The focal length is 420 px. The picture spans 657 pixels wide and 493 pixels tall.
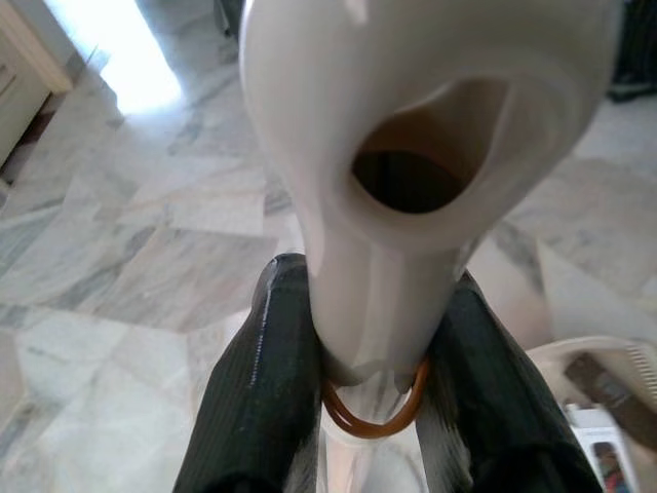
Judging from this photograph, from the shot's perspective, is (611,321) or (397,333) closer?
(397,333)

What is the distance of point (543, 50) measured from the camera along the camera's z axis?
0.185 feet

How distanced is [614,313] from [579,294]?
0.07 m

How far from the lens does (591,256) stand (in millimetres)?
891

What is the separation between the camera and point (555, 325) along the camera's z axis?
82.6 centimetres

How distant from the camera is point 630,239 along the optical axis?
2.941 feet

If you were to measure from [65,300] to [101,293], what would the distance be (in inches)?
4.00

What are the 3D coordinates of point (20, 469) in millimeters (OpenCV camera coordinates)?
(-633, 456, 846)

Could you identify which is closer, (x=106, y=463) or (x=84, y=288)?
(x=106, y=463)

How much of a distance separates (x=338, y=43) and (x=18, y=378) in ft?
4.02

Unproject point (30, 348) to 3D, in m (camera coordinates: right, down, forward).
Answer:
(-0.742, 0.255, 1.021)

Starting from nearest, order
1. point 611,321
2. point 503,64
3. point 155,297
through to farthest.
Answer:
point 503,64 → point 611,321 → point 155,297

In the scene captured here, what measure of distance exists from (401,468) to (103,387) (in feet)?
2.17

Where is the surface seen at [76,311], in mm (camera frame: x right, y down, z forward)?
(-655, 171, 1064)

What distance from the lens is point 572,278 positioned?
0.87 meters

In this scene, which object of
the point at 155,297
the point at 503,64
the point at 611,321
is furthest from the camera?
the point at 155,297

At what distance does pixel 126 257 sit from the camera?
1.15m

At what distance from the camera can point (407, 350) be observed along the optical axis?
0.07 meters

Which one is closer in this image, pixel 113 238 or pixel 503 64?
pixel 503 64

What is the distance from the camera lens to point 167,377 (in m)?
0.90

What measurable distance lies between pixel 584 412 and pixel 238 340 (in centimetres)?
77.9

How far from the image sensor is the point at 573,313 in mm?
832

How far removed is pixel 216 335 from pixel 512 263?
0.68 meters
